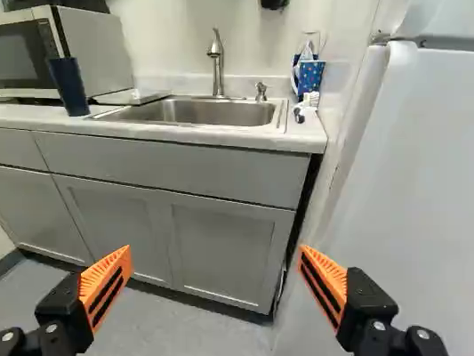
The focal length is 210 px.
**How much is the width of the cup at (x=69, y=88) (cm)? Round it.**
7 centimeters

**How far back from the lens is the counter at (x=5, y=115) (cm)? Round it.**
75 centimeters

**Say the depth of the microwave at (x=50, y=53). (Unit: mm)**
718 millimeters

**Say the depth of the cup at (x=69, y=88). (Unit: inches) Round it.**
25 inches

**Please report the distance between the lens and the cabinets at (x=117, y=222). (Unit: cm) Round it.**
81 centimeters

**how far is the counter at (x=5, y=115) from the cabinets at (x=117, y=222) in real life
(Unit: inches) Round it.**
22 inches

